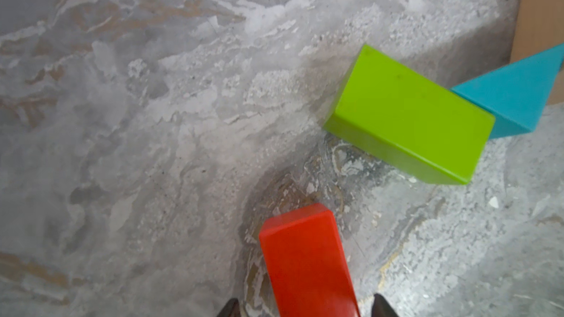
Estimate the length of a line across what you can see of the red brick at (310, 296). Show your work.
Actual size ≈ 2.7 cm
Opposite edges: (277, 305), (352, 285)
Size in the image = √((352 - 277)² + (305 - 285)²) = 78 px
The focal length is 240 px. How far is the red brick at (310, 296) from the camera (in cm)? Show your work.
Distance = focal length · actual size / size in the image = 240 · 2.7 / 78 = 8.3 cm
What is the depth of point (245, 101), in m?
0.111
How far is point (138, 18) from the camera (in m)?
0.108
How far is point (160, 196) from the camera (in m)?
0.108
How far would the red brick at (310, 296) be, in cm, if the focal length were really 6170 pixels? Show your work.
Distance = focal length · actual size / size in the image = 6170 · 2.7 / 78 = 213.6 cm
